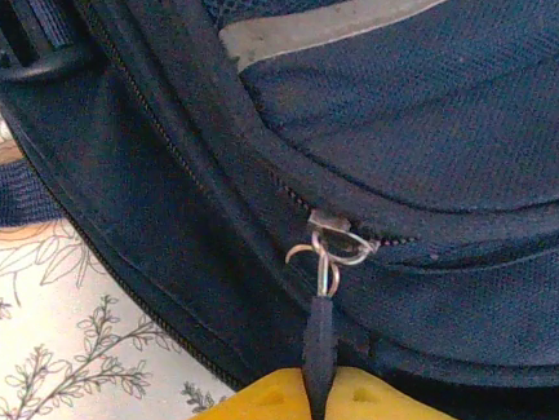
How far away from the viewer does point (431, 80) sit? In centimeters, please. Format: JSON
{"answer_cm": 9.5}

How far away from the viewer does point (466, 120) sit? In centimeters, please. Format: JSON
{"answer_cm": 9.5}

How far away from the viewer does point (382, 389) sit? In centimeters, please. Format: JSON
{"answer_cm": 8.0}

How far away from the viewer does point (85, 374) sit? In centimeters, please. Format: JSON
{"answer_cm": 16.7}

How far away from the viewer does point (375, 213) sit? In centimeters, please. Format: JSON
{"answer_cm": 8.8}

How far away from the viewer does point (7, 242) sit? In centimeters, please. Format: JSON
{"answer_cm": 17.9}

